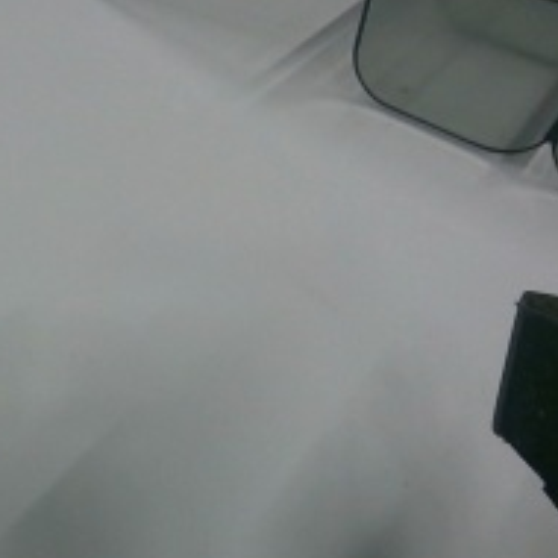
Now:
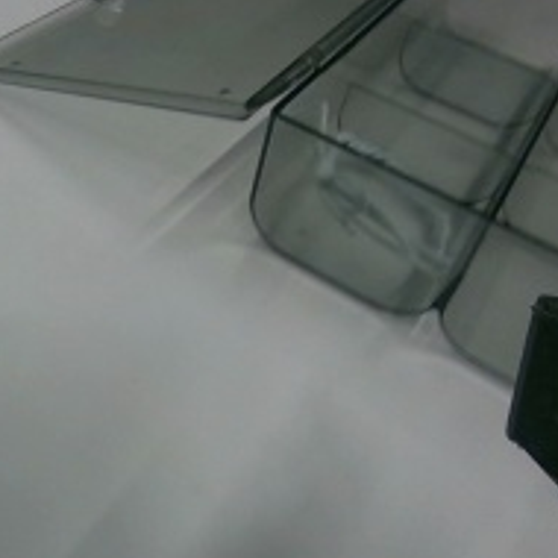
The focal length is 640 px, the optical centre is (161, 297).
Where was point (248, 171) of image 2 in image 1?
[348, 43]
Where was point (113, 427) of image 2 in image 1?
[226, 242]
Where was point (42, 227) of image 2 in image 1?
[151, 87]
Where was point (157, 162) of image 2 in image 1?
[257, 36]
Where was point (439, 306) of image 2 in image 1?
[552, 139]
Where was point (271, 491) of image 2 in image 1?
[383, 297]
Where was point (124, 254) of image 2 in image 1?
[230, 108]
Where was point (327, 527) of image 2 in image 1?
[441, 327]
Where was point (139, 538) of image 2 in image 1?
[256, 329]
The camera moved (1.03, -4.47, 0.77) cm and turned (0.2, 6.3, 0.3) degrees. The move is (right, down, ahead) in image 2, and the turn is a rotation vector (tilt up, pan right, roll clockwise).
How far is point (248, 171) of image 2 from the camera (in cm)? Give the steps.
In image 1: (348, 43)
Lens distortion: small
With the camera's turn undone = (348, 43) rotated by (-0.2, -6.3, -0.3) degrees = (272, 51)
Shift in y = 51 - 171 = -120 px
Pixels from centre = 51 - 297 = -246 px
Depth = (focal length * move down - pixels from centre * move ahead) / shift = (640 * (-4.47) - (-246) * 0.77) / (-120) = (-2860.8 - (-189.42)) / (-120) = -2671.38 / (-120) = 22.3 cm
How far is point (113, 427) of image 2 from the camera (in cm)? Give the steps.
In image 1: (226, 242)
Lens distortion: small
With the camera's turn undone = (226, 242) rotated by (-0.2, -6.3, -0.3) degrees = (155, 244)
Shift in y = 244 - 427 = -183 px
Pixels from centre = 244 - 297 = -53 px
Depth = (focal length * move down - pixels from centre * move ahead) / shift = (640 * (-4.47) - (-53) * 0.77) / (-183) = (-2860.8 - (-40.81)) / (-183) = -2819.99 / (-183) = 15.4 cm
